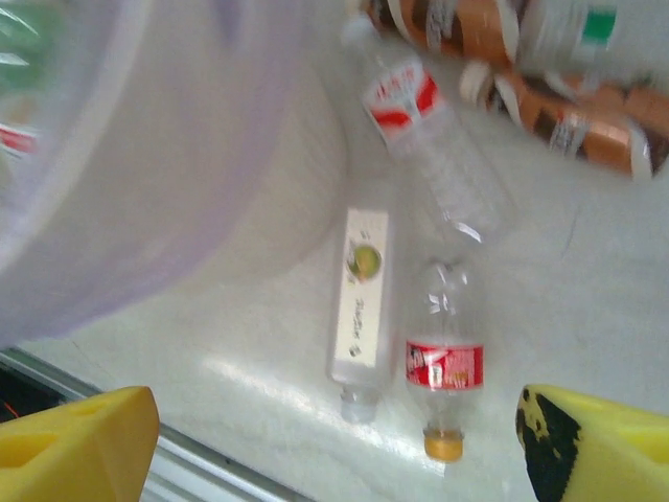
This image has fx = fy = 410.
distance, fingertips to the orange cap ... 270 millimeters
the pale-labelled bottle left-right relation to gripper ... right
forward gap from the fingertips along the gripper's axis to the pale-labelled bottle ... 212 millimeters
